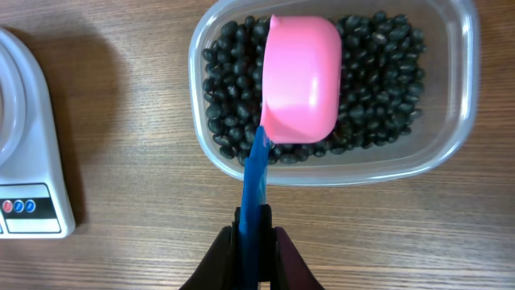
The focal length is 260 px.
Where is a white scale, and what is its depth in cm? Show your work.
Location: (36, 217)
Endpoints: (37, 63), (37, 238)
Size in pixels = 238 - 63 = 175 px
Physical size ≈ 17.7 cm
Depth = focal length × physical size / size in pixels = 260 × 17.7 / 175 = 26.3 cm
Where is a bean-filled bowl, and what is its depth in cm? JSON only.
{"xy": [410, 39], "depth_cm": 16.7}
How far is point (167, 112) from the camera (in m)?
0.245
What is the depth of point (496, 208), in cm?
21.1
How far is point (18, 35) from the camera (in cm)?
25.9
